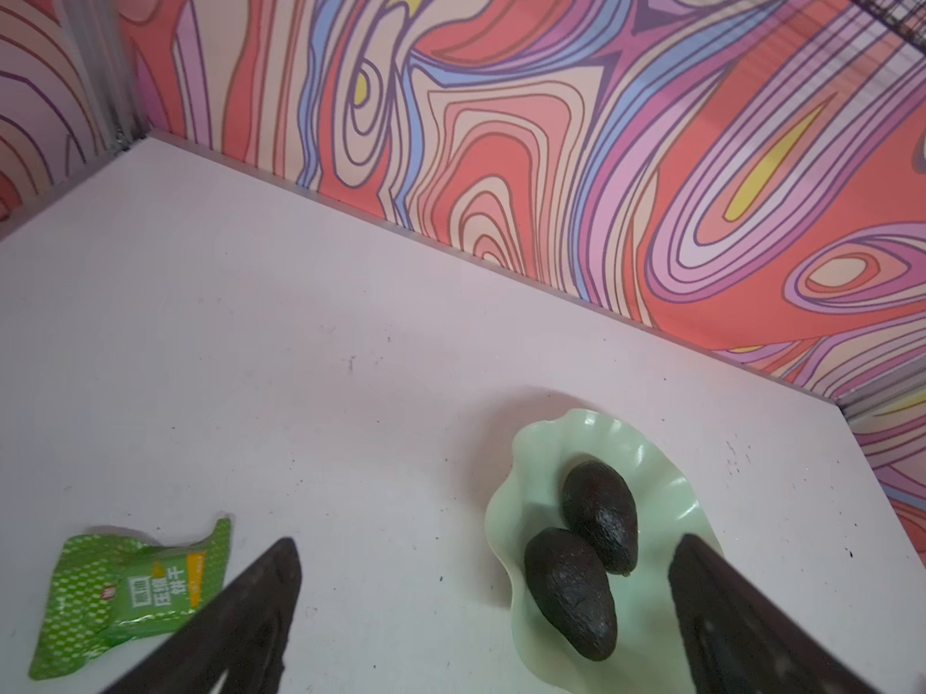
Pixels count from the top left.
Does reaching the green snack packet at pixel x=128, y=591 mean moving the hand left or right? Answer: left
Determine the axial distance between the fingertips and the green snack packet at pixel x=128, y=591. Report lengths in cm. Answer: 8.5cm
